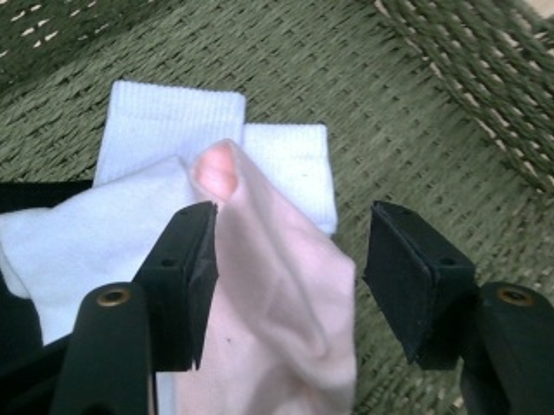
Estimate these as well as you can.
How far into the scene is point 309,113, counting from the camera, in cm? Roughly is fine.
~23 centimetres
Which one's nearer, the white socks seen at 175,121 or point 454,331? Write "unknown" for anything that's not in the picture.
Point 454,331
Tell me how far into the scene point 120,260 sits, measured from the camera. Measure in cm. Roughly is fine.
~15 centimetres
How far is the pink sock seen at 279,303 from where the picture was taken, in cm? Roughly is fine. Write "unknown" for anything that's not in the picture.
~14 centimetres
